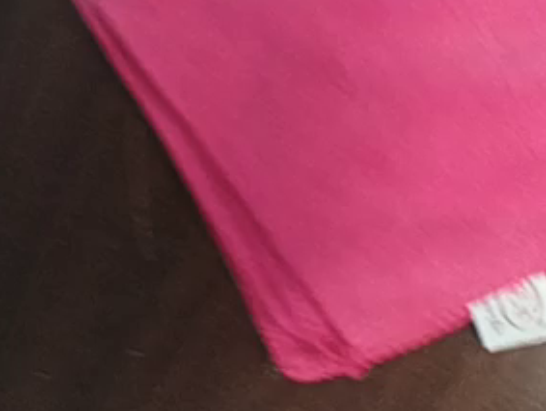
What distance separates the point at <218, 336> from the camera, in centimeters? 22.7 cm.
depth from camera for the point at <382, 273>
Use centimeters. 19.6 cm.
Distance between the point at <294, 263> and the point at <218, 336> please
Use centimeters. 4.5 cm.
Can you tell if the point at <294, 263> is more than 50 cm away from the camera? Nope.
